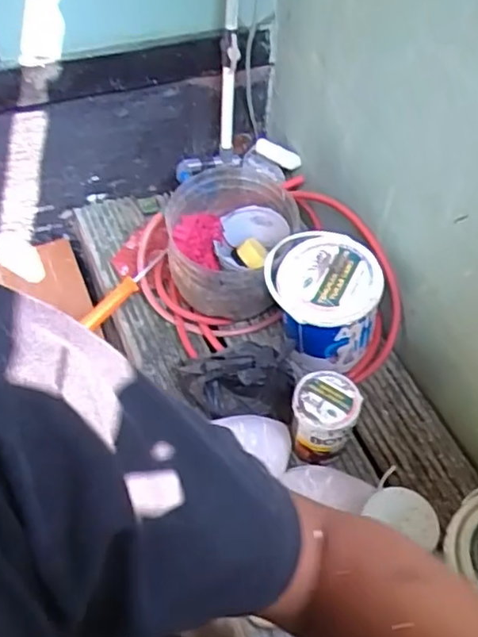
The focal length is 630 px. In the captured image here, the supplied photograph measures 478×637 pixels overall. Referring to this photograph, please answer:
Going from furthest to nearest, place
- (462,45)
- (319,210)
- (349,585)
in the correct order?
1. (319,210)
2. (462,45)
3. (349,585)

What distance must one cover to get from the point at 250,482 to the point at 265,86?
1318 mm

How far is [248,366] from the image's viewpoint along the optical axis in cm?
107.7

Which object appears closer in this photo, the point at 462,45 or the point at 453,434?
the point at 462,45

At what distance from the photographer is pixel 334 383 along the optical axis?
1.07 meters

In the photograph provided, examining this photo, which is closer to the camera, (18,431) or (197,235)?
(18,431)

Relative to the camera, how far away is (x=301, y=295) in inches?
45.02

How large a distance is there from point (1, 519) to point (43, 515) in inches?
0.55

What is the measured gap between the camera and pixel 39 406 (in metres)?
0.20

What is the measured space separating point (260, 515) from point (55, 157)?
118.3 cm

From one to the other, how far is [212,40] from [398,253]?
57.0 cm

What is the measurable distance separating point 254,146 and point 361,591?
129.6cm

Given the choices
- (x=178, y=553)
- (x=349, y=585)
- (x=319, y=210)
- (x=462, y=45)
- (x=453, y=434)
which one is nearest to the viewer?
(x=178, y=553)

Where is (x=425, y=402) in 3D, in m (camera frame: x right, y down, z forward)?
(0.361, 0.163, 1.214)

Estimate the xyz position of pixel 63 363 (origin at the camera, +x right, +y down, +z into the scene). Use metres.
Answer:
(-0.061, 0.016, 0.221)

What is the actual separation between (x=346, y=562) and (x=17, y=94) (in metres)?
1.07

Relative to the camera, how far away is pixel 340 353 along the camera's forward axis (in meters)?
1.18

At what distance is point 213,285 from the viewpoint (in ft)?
3.88

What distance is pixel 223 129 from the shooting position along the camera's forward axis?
145.2cm

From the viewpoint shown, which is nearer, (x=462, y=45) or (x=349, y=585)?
(x=349, y=585)

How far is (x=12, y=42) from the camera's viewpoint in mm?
1153

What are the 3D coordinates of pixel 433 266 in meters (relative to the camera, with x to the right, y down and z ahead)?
(0.334, -0.089, 1.076)

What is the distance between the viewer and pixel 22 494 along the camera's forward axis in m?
0.20
